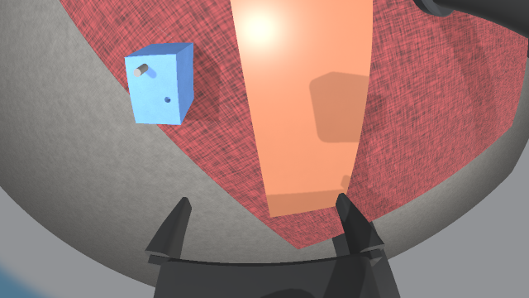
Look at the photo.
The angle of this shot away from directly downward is 39°.
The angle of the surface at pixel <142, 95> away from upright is 90°.
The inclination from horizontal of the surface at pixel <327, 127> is 0°.
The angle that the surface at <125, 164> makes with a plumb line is 90°.
